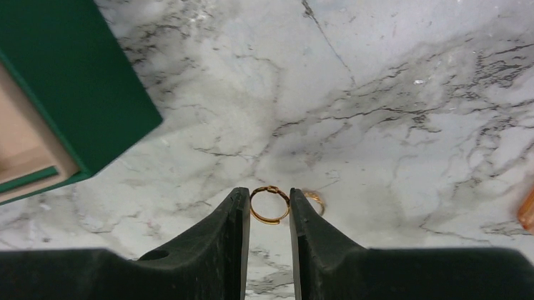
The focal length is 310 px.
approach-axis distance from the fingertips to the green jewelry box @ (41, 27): 3cm
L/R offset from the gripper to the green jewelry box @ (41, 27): left 9cm
